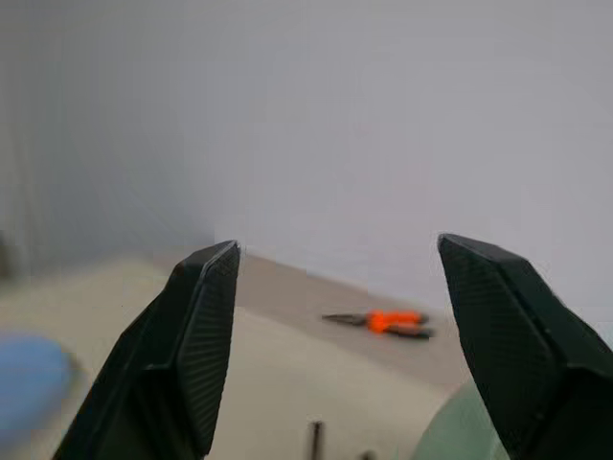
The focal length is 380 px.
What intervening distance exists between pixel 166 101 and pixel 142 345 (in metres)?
0.91

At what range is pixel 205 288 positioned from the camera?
0.07 metres

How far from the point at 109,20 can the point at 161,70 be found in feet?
0.68

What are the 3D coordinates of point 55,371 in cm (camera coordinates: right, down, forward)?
(-26.0, 14.9, 39.4)

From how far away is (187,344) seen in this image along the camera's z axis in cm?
6.1

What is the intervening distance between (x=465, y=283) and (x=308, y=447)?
0.921ft

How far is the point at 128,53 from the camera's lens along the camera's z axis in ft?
2.93

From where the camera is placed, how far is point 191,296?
0.222 feet

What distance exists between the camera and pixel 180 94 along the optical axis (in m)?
0.84

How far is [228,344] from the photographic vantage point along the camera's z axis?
85 millimetres

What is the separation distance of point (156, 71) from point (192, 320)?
3.079ft

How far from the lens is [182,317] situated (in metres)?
0.06

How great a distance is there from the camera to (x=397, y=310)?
2.019 ft

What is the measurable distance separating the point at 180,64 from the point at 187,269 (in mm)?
876

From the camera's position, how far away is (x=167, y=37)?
829 millimetres

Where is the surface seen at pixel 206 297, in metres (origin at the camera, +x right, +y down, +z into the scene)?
(-0.018, 0.013, 0.071)

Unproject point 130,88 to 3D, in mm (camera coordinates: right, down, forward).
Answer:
(-418, -345, 916)
